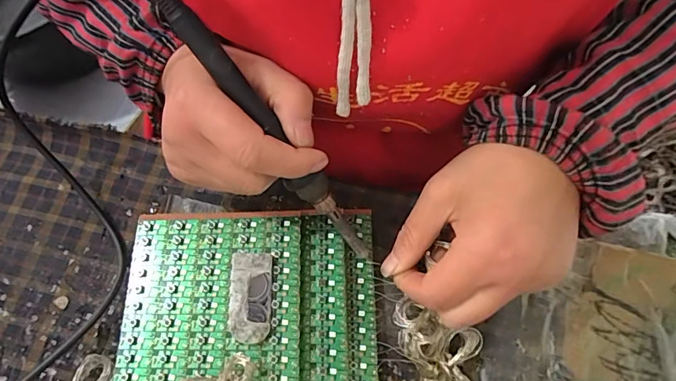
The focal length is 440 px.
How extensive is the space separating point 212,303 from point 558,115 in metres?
0.21

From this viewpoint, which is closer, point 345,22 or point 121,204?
point 345,22

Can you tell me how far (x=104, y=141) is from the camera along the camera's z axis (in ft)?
1.05

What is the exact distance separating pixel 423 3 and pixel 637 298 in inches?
9.43

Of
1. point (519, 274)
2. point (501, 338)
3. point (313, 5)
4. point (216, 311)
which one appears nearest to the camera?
point (313, 5)

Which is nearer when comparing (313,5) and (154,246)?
(313,5)

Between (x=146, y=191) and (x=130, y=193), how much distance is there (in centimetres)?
1.2

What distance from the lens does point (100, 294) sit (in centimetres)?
27.7

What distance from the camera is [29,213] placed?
29.6cm

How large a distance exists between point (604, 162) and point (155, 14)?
262 millimetres

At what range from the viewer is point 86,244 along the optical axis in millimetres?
289

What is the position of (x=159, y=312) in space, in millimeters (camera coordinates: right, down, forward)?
(-108, 74, 254)

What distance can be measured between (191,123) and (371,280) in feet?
0.48

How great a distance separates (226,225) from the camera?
27.5 centimetres

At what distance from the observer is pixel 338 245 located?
0.28 meters

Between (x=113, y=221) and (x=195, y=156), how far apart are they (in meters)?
0.11

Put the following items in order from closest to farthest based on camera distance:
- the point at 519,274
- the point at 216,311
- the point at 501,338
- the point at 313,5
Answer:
1. the point at 313,5
2. the point at 519,274
3. the point at 216,311
4. the point at 501,338

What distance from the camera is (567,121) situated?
23.2cm

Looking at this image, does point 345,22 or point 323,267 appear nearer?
point 345,22

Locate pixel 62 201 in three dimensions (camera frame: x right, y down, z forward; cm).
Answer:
(-20.2, 0.8, 30.1)

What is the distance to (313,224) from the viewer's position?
0.28m

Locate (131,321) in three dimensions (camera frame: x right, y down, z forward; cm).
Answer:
(-12.5, 7.9, 25.2)

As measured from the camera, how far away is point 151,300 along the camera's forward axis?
25.6cm
